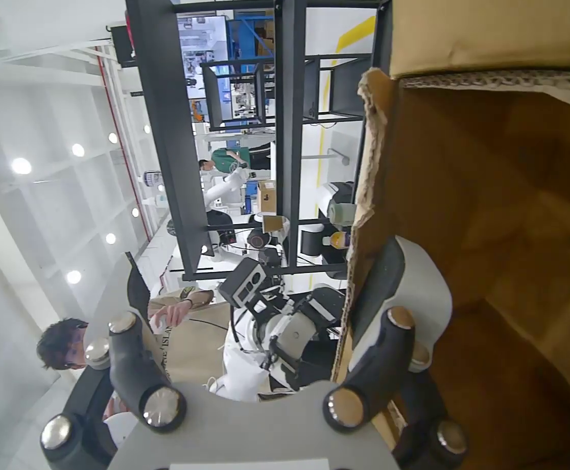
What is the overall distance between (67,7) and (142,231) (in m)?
3.74

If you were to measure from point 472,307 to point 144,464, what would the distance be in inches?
12.12

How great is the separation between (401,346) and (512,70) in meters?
0.10

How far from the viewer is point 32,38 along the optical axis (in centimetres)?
223.3

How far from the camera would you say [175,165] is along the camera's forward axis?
0.62 m

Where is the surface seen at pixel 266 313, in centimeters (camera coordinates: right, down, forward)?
(-3.0, 12.4, 38.4)

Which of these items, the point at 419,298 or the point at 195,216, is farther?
the point at 195,216

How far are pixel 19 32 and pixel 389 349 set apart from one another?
167.25 inches

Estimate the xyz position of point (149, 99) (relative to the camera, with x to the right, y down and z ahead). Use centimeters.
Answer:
(-29.8, -29.4, 51.0)

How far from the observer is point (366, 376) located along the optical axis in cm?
6.6

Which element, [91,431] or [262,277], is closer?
[91,431]

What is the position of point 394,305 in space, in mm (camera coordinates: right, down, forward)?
(34, 23, 80)

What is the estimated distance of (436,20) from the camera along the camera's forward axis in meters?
0.10

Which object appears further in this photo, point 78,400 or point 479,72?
point 479,72

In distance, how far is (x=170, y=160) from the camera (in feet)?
1.93

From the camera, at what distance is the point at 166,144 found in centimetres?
56.7

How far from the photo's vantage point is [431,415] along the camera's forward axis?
0.07m

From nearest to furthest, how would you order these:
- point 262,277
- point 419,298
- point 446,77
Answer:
point 419,298
point 446,77
point 262,277

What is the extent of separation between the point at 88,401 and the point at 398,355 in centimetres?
8.8

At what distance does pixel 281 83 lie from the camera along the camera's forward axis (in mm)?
753

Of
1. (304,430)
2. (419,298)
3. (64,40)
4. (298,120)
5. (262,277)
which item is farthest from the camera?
(64,40)

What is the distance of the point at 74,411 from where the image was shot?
0.06 meters
